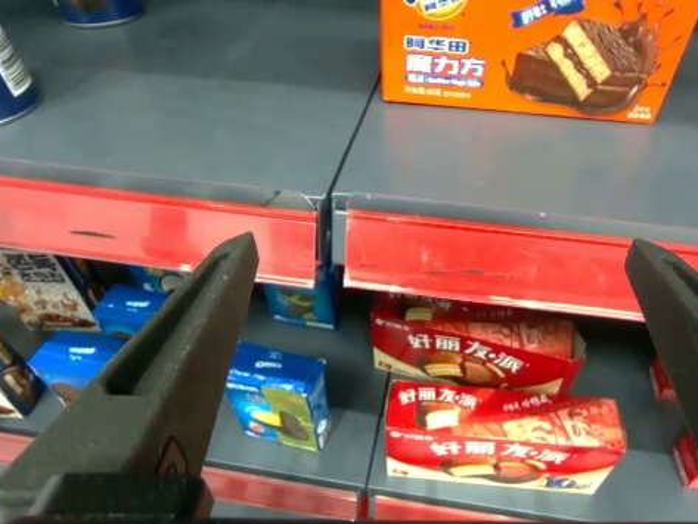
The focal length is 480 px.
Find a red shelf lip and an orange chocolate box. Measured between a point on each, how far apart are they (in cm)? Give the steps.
Red shelf lip: pixel (104, 223), depth ≈ 23.3 cm
Orange chocolate box: pixel (467, 344), depth ≈ 50.6 cm
Difference across the image ≈ 23.4 cm
Depth difference = 50.6 - 23.3 = 27.3 cm
Total distance = √(difference across the image² + depth difference²) = √(23.4² + 27.3²) = 36.0 cm
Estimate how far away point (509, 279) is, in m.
0.213
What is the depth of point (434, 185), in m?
0.221
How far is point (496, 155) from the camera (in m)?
0.242
